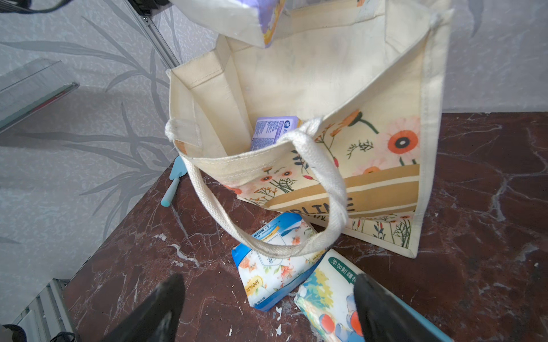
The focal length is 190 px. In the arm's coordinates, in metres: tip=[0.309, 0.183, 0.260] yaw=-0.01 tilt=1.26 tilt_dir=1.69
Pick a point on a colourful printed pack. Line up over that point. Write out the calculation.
Colourful printed pack: pixel (329, 296)
Going straight down, the gripper lands at: (329, 335)
Error right in the image: about 0.008 m
Error up in the image: about 0.035 m
Image right, in the arm's axes = (cos(yaw), sin(yaw)) = (cos(-0.01), sin(-0.01)) = (1.000, -0.010)
Image up, in the arm's axes = (-sin(yaw), cos(yaw)) = (0.010, 1.000)
Move = error right * image right + error up * image up = 0.008 * (1.000, -0.010) + 0.035 * (0.010, 1.000) = (0.008, 0.035) m
Target = tip + move = (0.309, 0.183) + (0.008, 0.035) = (0.317, 0.218) m
Distance to move = sqrt(0.008^2 + 0.035^2) = 0.036 m
Lined up before moving (within 0.02 m)? 0.036 >= 0.02, so no
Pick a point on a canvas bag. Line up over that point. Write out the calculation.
Canvas bag: pixel (385, 183)
Going straight down, the gripper lands at: (329, 335)
Error right in the image: about 0.099 m
Error up in the image: about 0.112 m
Image right, in the arm's axes = (cos(yaw), sin(yaw)) = (cos(-0.01), sin(-0.01)) = (1.000, -0.010)
Image up, in the arm's axes = (-sin(yaw), cos(yaw)) = (0.010, 1.000)
Move = error right * image right + error up * image up = 0.099 * (1.000, -0.010) + 0.112 * (0.010, 1.000) = (0.100, 0.111) m
Target = tip + move = (0.309, 0.183) + (0.100, 0.111) = (0.409, 0.294) m
Distance to move = sqrt(0.100^2 + 0.111^2) = 0.149 m
Lined up before moving (within 0.02 m)? 0.149 >= 0.02, so no
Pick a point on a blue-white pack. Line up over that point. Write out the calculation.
Blue-white pack: pixel (273, 272)
Going straight down, the gripper lands at: (329, 335)
Error right in the image: about -0.064 m
Error up in the image: about 0.067 m
Image right, in the arm's axes = (cos(yaw), sin(yaw)) = (cos(-0.01), sin(-0.01)) = (1.000, -0.010)
Image up, in the arm's axes = (-sin(yaw), cos(yaw)) = (0.010, 1.000)
Move = error right * image right + error up * image up = -0.064 * (1.000, -0.010) + 0.067 * (0.010, 1.000) = (-0.063, 0.068) m
Target = tip + move = (0.309, 0.183) + (-0.063, 0.068) = (0.246, 0.251) m
Distance to move = sqrt((-0.063)^2 + 0.068^2) = 0.093 m
Lined up before moving (within 0.02 m)? 0.093 >= 0.02, so no
